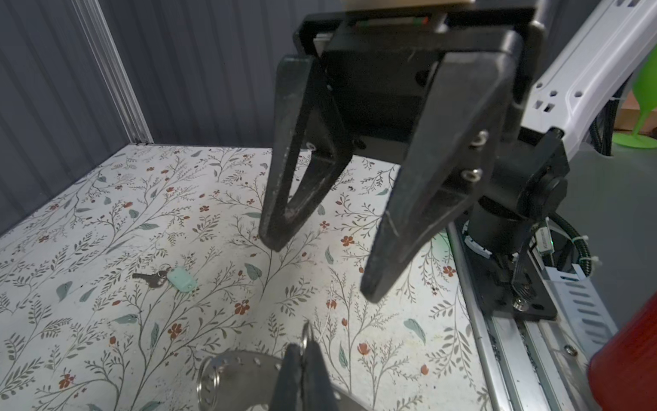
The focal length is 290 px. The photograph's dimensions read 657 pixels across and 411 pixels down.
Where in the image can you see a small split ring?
[305,334]

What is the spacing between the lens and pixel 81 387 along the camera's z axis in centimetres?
26.9

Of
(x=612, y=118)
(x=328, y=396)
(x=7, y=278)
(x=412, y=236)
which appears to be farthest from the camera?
(x=612, y=118)

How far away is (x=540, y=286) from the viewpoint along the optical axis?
1.137 ft

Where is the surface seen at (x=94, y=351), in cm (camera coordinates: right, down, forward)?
(-25.5, 14.8, 29.6)

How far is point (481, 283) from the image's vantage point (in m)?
0.351

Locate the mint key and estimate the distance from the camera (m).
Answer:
[181, 280], 0.363 m

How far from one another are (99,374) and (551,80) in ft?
1.733

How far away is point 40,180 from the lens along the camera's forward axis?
51.7 cm

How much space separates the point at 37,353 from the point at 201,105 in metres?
0.544

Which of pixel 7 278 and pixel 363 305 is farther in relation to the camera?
pixel 7 278

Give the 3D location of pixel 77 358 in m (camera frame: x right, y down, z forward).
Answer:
(-0.268, 0.153, 0.289)

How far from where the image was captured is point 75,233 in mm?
435

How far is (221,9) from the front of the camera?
0.551 m

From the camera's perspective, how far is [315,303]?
13.42 inches

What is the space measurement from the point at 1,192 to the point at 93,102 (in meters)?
0.258

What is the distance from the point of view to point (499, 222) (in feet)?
1.144

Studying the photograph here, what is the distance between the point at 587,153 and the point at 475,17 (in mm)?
627

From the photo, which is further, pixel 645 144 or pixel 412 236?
pixel 645 144
